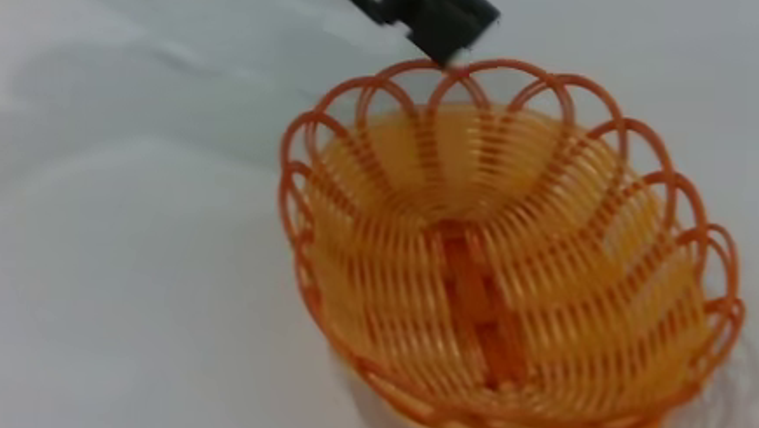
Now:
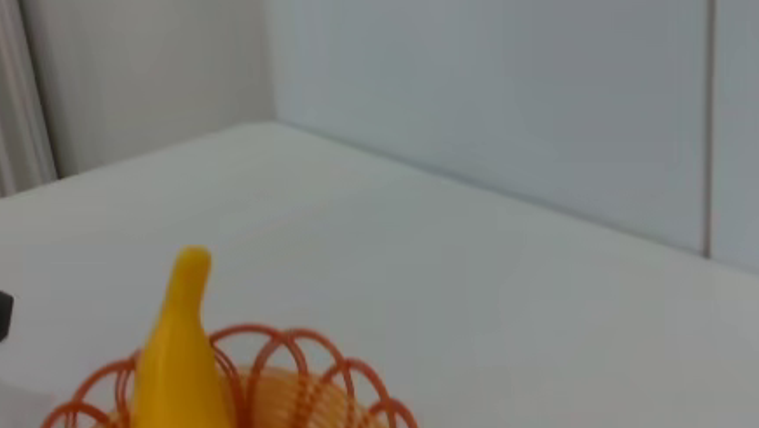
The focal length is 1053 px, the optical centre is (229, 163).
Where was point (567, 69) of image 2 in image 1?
out of view
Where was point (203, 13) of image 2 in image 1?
out of view
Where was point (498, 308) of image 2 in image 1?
out of view
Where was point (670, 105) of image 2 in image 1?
out of view
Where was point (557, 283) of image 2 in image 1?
out of view
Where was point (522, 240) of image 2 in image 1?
out of view
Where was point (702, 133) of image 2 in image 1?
out of view
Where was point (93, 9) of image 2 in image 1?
out of view
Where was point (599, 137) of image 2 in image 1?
out of view
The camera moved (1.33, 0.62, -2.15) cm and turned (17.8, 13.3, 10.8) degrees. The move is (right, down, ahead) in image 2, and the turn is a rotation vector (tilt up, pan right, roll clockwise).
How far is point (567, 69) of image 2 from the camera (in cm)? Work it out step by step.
In image 1: out of view, so can't triangulate
Estimated depth ≈ 54.9 cm
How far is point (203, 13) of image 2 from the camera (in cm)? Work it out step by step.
In image 1: out of view, so can't triangulate
Estimated depth ≈ 91.3 cm
